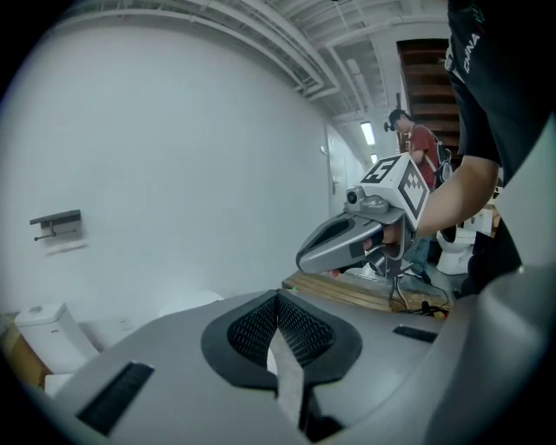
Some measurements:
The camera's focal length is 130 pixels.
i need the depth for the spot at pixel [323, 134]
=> 1.879 meters
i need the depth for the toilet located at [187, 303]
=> 0.563 meters
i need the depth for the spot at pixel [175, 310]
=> 0.495 meters
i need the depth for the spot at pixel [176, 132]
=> 0.556 meters
